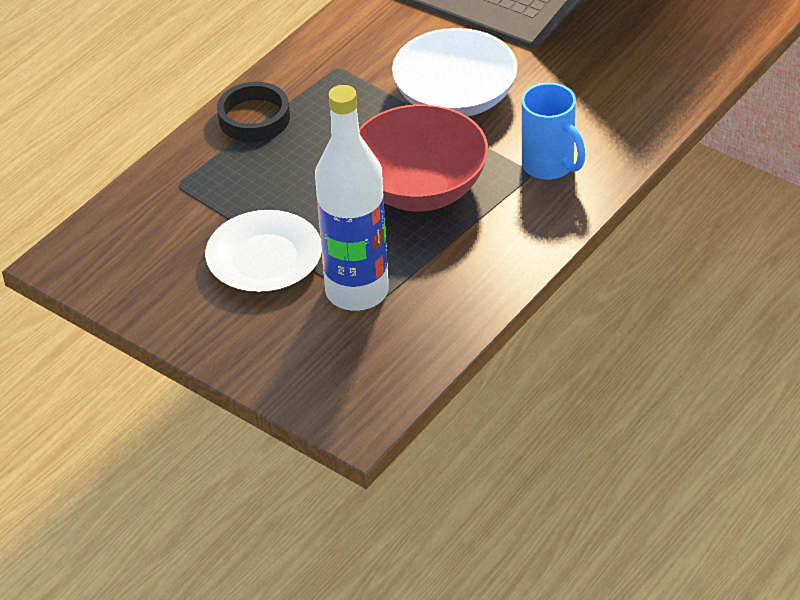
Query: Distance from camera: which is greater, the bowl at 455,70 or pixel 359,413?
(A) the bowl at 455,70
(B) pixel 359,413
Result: A
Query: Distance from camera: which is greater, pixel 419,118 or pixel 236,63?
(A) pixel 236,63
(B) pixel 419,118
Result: A
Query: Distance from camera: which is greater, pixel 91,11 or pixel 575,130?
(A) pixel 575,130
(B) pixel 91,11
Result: B
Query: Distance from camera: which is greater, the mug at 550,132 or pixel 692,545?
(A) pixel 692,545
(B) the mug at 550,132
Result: A
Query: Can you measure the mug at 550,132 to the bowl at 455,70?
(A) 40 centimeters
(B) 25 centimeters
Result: B
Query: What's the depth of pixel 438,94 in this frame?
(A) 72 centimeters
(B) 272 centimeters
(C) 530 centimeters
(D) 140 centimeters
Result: B
